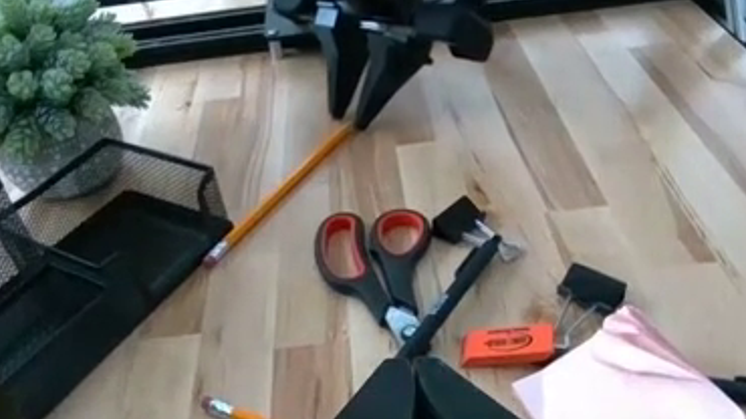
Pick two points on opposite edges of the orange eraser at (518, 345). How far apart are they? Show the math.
True size ≈ 4.6 cm
Endpoints: (463, 349), (554, 343)
Apparent size = √((554 − 463)² + (349 − 343)²) = 91 px
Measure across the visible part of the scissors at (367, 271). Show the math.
True size ≈ 6.0 cm
Endpoints: (318, 264), (414, 278)
Apparent size = √((414 − 318)² + (278 − 264)²) = 97 px
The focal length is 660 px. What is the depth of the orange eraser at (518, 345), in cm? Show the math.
Distance from the camera = focal length × true size ÷ apparent size = 660 × 4.6 ÷ 91 = 33.4 cm
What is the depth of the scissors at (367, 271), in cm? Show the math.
Distance from the camera = focal length × true size ÷ apparent size = 660 × 6.0 ÷ 97 = 40.8 cm
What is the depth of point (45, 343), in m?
0.345
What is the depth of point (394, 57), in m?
0.462
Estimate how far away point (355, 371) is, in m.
0.355
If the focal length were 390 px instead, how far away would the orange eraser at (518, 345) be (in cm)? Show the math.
Distance from the camera = focal length × true size ÷ apparent size = 390 × 4.6 ÷ 91 = 19.7 cm
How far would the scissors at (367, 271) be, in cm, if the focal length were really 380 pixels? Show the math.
Distance from the camera = focal length × true size ÷ apparent size = 380 × 6.0 ÷ 97 = 23.5 cm
